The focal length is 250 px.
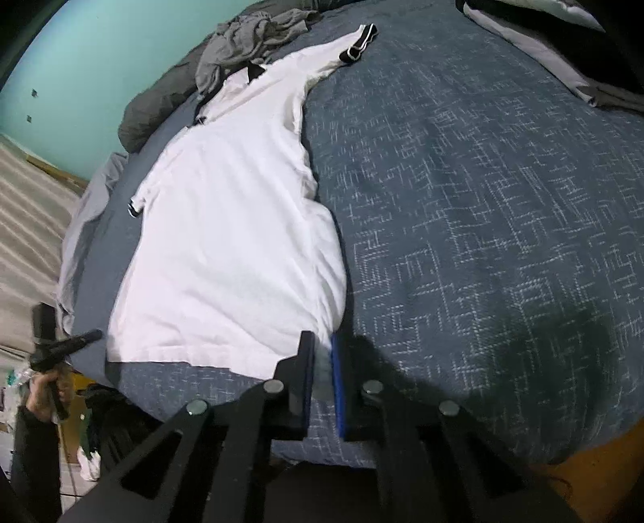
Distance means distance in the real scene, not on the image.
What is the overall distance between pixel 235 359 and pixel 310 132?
0.789 ft

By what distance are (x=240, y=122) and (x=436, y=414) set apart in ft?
1.372

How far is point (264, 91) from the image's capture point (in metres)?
0.325

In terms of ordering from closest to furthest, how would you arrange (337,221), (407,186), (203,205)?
(407,186), (337,221), (203,205)

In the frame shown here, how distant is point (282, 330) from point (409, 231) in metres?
0.101

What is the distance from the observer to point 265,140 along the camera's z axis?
25.8 cm

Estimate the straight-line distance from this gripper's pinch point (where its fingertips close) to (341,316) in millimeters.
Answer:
20

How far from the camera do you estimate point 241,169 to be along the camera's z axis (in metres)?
0.256

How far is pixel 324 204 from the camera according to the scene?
0.610ft

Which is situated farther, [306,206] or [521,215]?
[306,206]

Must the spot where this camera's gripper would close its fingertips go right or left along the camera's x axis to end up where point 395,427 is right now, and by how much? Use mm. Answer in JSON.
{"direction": "right", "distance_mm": 20}

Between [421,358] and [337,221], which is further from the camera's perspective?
[337,221]

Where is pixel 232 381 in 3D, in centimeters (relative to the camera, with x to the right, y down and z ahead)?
(-6.7, 7.7, 16.5)

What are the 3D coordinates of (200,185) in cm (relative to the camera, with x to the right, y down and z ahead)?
(-17.1, -12.9, 30.0)

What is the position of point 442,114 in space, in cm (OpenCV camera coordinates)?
(9.9, -13.6, 15.8)

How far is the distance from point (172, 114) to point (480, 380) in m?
1.337

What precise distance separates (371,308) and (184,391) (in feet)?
0.604

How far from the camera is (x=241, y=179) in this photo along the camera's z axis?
0.249 m

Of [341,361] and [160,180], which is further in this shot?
[160,180]

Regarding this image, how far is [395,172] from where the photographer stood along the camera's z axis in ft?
0.532

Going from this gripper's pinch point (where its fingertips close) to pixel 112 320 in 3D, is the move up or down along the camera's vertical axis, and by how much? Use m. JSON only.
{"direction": "down", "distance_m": 0.044}

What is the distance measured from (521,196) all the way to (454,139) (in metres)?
0.069

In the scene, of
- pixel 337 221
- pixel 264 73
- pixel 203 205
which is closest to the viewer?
pixel 337 221

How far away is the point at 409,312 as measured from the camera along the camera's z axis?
0.400 feet

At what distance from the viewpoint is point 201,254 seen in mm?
235

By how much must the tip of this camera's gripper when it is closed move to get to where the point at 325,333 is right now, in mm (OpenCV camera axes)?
(0, -6, 4)

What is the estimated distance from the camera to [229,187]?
0.838 ft
